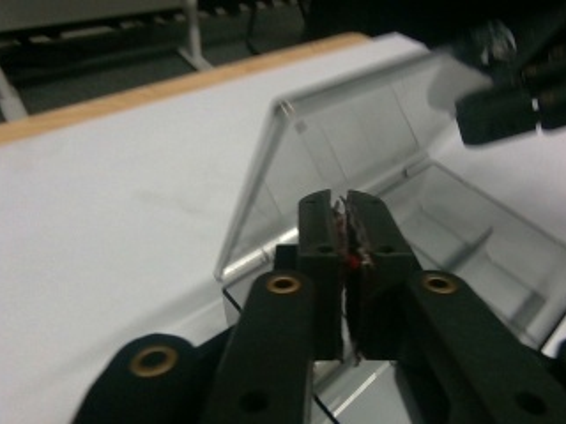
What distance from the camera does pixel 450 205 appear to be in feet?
0.913

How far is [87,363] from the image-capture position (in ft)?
0.682

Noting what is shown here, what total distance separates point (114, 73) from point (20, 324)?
169.0 cm

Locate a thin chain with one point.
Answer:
(351, 251)

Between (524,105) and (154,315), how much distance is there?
24.2cm

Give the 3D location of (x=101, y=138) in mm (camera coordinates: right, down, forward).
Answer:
(-159, -65, 345)

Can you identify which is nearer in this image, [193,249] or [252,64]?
[193,249]

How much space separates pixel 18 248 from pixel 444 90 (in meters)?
0.285

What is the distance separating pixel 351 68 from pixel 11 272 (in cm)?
41.6

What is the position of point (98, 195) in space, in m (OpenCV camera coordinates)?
(-0.138, -0.013, 0.295)

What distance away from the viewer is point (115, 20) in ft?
6.104

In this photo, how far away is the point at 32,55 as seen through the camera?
1.706 metres

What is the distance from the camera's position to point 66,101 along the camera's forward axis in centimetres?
149.4

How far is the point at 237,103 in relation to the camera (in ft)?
1.327

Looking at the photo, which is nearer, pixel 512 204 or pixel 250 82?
pixel 512 204

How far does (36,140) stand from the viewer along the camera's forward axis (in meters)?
0.337

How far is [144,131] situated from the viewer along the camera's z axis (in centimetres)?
35.7

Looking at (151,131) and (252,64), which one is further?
(252,64)
